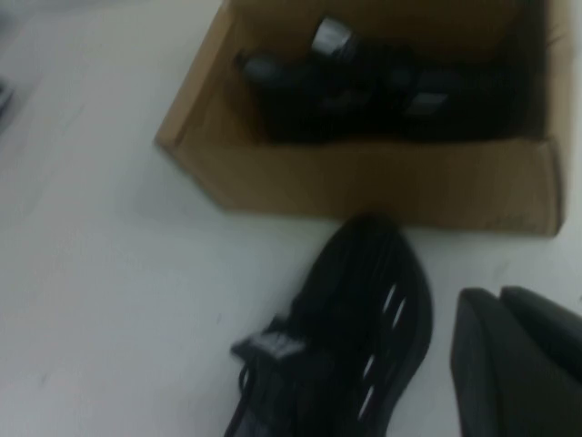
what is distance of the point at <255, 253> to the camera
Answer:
The point at <255, 253> is at a depth of 20.7 inches.
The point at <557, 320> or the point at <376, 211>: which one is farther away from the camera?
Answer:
Between the point at <557, 320> and the point at <376, 211>, the greater distance from the camera belongs to the point at <376, 211>.
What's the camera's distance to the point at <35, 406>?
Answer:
The range from the camera to the point at <35, 406> is 20.1 inches.
